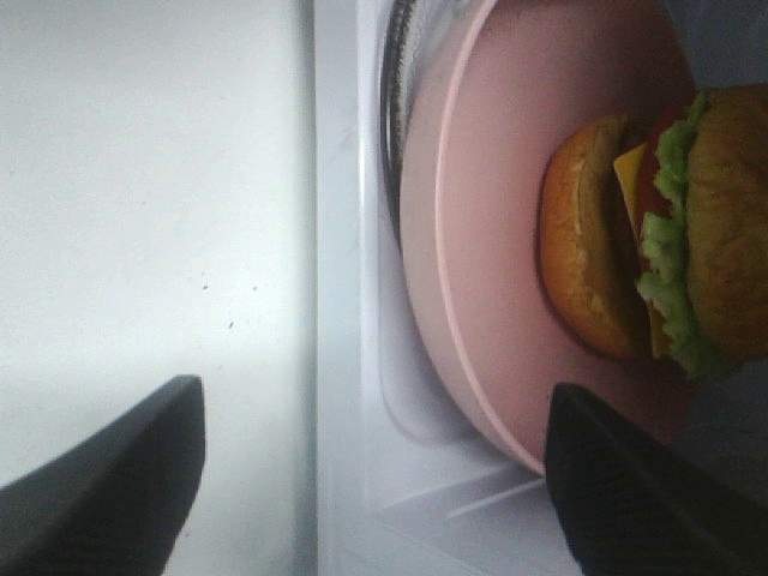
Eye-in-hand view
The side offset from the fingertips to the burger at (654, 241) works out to 3 in right.
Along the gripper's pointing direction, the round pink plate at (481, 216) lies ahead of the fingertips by 4 in.
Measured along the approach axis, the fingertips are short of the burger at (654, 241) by 3 in.
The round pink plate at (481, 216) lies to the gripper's right.
